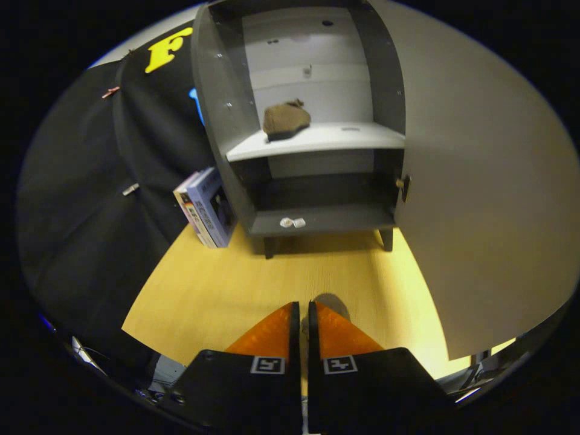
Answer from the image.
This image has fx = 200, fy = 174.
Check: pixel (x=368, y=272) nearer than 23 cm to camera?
No
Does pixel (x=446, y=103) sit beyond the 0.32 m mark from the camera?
No
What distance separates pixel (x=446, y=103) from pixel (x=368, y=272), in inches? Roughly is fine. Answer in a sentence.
Pixel (x=446, y=103) and pixel (x=368, y=272) are 17 in apart.
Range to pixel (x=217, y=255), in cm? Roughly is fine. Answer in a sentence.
The z-distance from the camera to pixel (x=217, y=255) is 58 cm.
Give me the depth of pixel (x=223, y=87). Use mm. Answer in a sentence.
From where the picture was taken, pixel (x=223, y=87) is about 303 mm away.
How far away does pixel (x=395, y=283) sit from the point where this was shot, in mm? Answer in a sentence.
The distance from the camera to pixel (x=395, y=283) is 392 mm.
